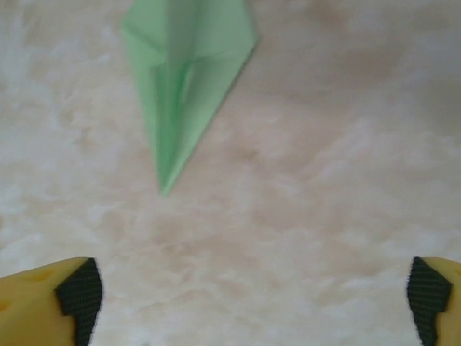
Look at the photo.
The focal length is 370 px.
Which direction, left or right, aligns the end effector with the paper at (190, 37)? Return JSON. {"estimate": "left"}
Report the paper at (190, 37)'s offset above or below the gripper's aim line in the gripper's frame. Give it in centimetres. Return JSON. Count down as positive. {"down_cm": -1.6}
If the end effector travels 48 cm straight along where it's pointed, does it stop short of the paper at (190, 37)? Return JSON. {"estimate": false}
